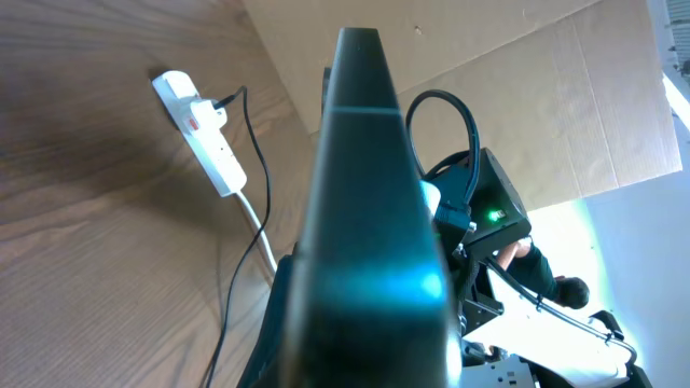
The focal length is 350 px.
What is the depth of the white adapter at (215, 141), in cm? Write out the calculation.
Actual span ≈ 20.2 cm
Edge pixels: (172, 71), (243, 186)
Apparent span = sqrt((243 - 172)^2 + (186 - 71)^2) = 135 px
Distance from the camera = focal length * actual span / apparent span = 350 * 20.2 / 135 = 52.4 cm
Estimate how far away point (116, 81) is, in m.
0.458
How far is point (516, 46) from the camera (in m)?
0.748
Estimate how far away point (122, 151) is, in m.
0.433
